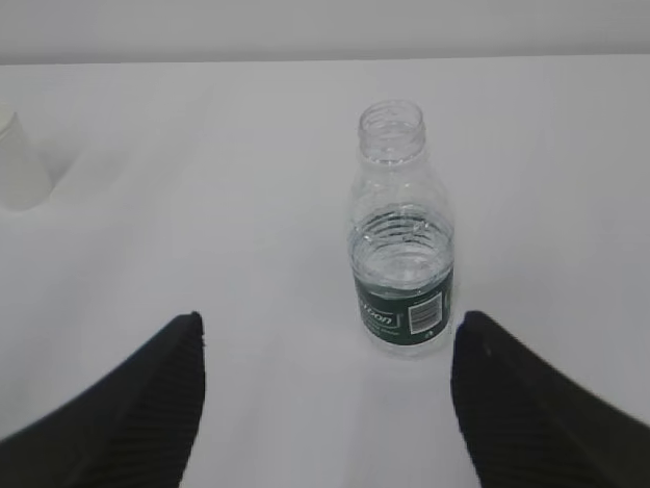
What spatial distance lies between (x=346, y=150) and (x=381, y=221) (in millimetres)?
236

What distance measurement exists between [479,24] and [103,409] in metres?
0.547

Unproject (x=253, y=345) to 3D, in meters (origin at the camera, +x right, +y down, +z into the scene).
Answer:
(-0.050, 0.071, 0.358)

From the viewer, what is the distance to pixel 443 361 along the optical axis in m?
0.329

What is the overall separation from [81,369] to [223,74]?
37.0cm

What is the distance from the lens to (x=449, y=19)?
0.526 metres

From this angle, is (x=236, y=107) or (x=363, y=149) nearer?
(x=363, y=149)

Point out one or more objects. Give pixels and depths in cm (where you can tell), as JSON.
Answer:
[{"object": "water bottle", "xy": [404, 230]}, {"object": "paper cup", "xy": [15, 158], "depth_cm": 45.1}]

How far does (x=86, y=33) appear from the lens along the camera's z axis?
65.2 centimetres

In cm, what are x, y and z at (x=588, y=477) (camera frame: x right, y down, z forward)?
(3.3, 2.9, 6.5)

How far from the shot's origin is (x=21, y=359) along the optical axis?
37.8 cm

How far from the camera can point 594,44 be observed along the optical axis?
51.4 centimetres

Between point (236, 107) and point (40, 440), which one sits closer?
point (40, 440)

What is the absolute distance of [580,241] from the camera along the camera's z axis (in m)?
0.369

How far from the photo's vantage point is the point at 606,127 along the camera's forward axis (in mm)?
438

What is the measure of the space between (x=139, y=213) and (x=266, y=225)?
0.122m

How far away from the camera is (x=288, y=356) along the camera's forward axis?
0.348 m
